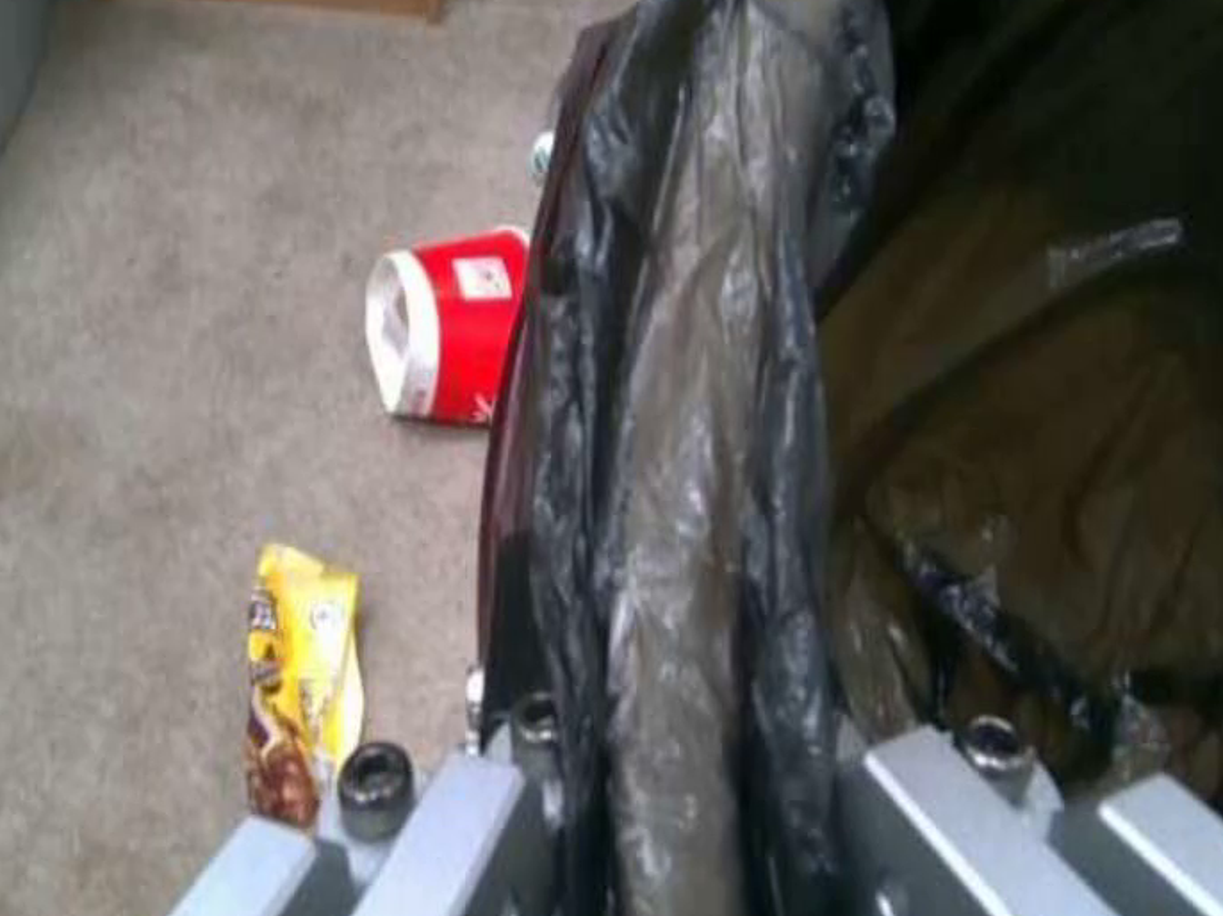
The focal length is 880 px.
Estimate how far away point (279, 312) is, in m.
0.716
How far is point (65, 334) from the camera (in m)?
0.677
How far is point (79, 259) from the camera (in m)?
0.731
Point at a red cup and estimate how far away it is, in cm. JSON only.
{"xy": [441, 300], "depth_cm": 59.5}
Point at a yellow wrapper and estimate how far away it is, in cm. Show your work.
Pixel: (303, 670)
Endpoints: (249, 684), (360, 686)
Apparent size = √((360 - 249)² + (686 - 684)²) = 111 px
Physical size ≈ 6.2 cm
Depth = focal length × physical size / apparent size = 880 × 6.2 / 111 = 49.2 cm
